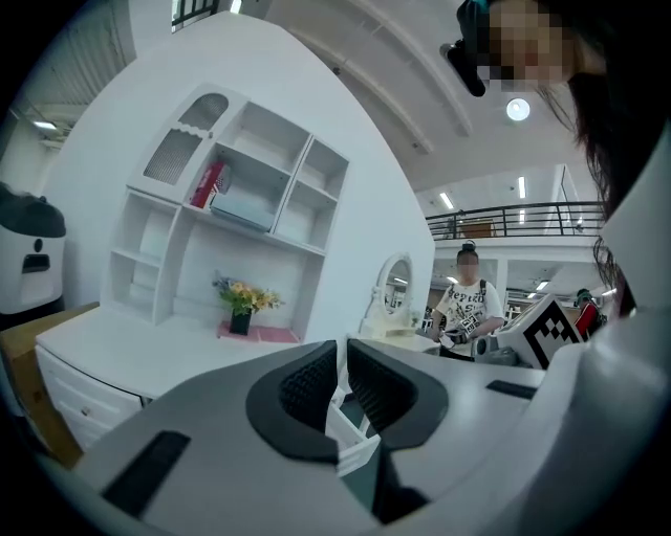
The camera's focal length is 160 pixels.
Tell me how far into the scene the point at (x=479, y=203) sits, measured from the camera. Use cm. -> 405.3
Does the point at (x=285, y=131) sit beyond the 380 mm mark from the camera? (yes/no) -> yes
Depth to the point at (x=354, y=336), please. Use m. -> 1.226
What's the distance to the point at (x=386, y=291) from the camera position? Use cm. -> 154.4
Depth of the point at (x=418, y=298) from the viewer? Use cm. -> 195.2
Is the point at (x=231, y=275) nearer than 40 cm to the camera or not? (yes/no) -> no
